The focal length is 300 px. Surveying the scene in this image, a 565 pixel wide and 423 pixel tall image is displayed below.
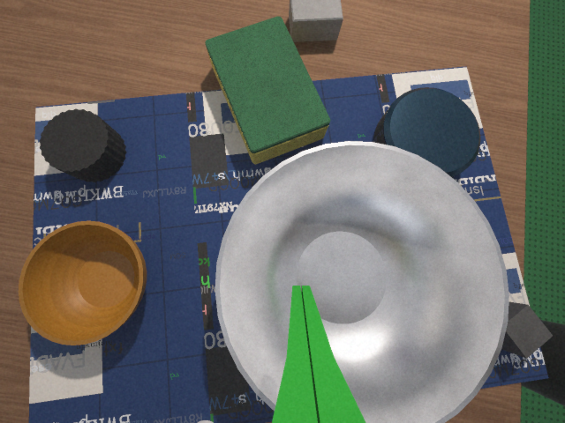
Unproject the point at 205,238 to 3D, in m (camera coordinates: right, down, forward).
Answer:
(-0.069, 0.024, 0.265)

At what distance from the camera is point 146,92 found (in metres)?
0.289

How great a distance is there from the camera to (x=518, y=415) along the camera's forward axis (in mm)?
248

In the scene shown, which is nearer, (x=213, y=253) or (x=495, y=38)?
(x=213, y=253)

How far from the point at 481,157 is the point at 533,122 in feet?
3.732

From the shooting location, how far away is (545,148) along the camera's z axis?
1.087 metres

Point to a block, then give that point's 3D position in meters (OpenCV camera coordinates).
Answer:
[523,330], at (0.188, 0.093, 0.232)

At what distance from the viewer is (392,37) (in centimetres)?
31.0

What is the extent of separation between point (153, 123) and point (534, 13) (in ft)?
5.308

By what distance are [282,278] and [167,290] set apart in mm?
100

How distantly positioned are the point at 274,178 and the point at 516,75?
0.288 meters

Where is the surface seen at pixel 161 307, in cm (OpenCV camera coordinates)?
(-10.3, 8.2, 25.3)

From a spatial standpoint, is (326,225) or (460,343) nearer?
(460,343)

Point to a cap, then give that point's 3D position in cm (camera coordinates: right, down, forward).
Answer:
[82, 145], at (-16.4, -5.4, 24.4)

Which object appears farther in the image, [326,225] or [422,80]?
[422,80]

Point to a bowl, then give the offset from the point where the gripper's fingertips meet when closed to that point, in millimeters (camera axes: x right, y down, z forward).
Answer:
[368,278], offset (66, 19, 109)

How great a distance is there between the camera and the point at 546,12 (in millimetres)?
1195

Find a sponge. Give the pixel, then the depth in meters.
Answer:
(267,89), 0.256 meters

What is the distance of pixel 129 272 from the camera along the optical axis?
0.831ft

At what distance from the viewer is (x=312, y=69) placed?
0.300 metres

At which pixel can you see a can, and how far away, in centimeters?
(432, 129), 25.3 centimeters

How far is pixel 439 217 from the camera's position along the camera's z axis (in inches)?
9.26
